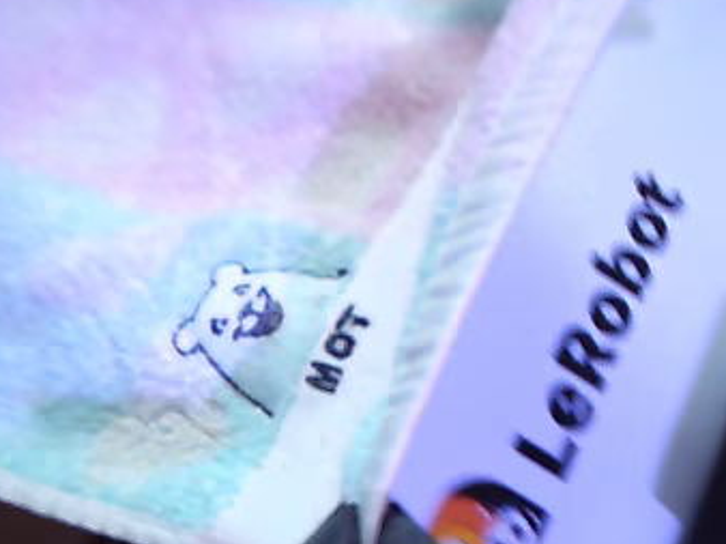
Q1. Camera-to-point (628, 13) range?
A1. Around 35.0 centimetres

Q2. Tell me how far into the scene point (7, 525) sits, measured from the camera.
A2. Around 23.5 centimetres

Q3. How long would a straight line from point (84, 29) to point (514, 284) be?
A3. Around 14.6 centimetres

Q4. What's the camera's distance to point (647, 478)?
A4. Around 30.1 centimetres

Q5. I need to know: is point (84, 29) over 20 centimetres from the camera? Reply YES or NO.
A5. YES

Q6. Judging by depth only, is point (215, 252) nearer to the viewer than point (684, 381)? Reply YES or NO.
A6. YES

